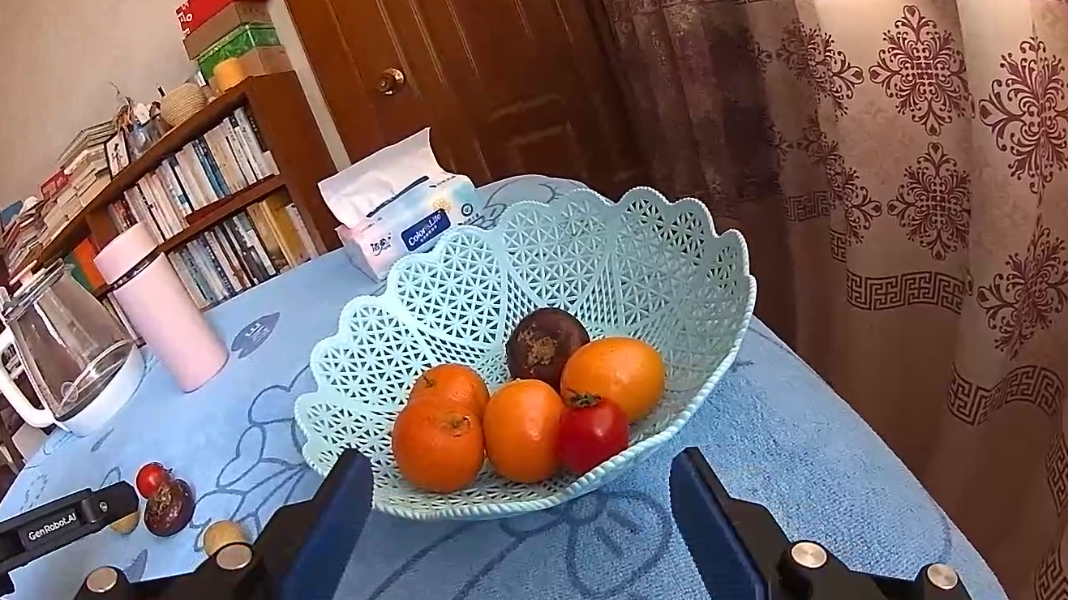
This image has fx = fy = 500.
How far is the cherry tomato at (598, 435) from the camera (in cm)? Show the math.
Actual size ≈ 2.5 cm
Edges: (558, 435), (628, 435)
Apparent size = 628 - 558 = 70 px
Depth = focal length × actual size / apparent size = 500 × 2.5 / 70 = 17.9 cm
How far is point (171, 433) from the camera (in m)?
0.343
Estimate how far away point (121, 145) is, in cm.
107.1
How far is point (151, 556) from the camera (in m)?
0.227
